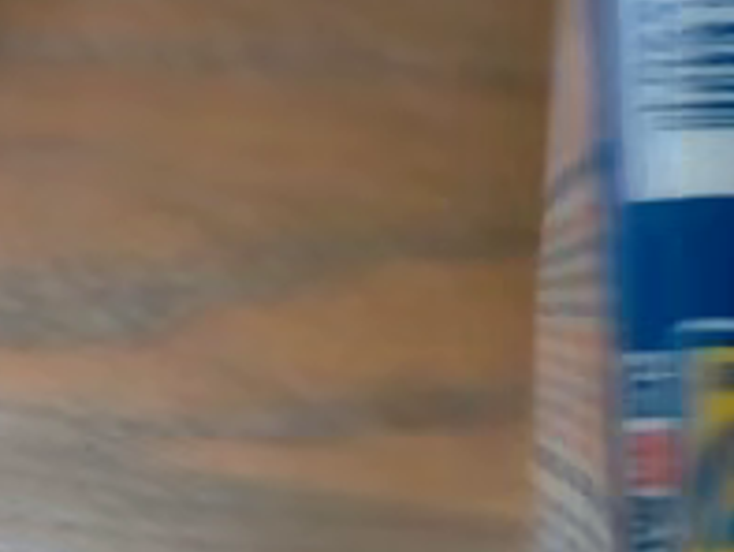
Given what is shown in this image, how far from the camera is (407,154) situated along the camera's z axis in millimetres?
177

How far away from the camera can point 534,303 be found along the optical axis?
17.6cm

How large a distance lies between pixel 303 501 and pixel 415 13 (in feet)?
0.232

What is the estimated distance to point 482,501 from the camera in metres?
0.175

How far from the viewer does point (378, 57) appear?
17.8 centimetres

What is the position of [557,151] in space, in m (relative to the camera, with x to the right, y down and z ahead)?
(0.028, -0.018, 0.175)

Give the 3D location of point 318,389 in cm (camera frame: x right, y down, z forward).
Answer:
(-0.6, 1.6, 17.7)

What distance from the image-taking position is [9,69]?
0.590 ft

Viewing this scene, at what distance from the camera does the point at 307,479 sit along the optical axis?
177 mm

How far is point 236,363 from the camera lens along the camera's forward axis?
0.178 metres

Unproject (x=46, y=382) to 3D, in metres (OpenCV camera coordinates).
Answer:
(-0.042, 0.015, 0.179)

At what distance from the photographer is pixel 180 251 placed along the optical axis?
0.178m

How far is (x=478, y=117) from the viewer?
17.7 cm

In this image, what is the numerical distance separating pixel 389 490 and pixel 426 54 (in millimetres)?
62
